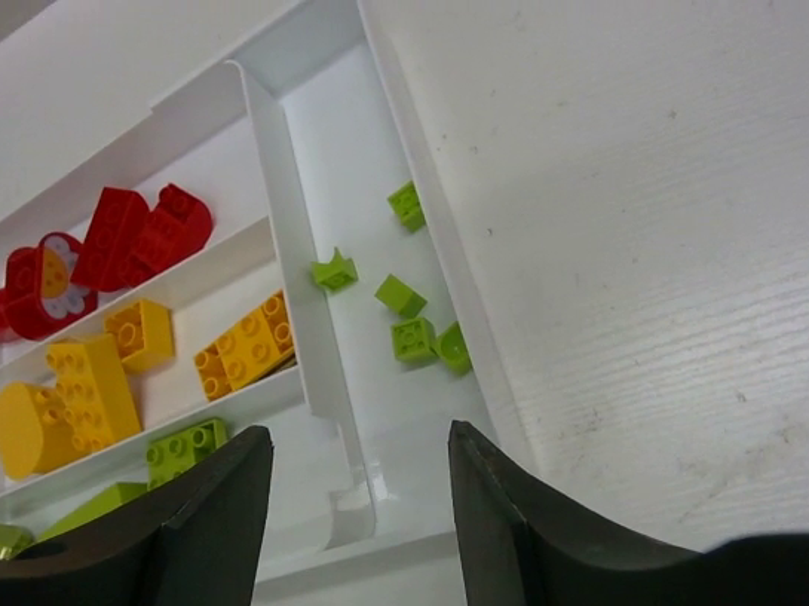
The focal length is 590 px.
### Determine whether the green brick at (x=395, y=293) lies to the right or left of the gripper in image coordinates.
right

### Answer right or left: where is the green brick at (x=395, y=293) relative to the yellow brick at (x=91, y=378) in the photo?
right

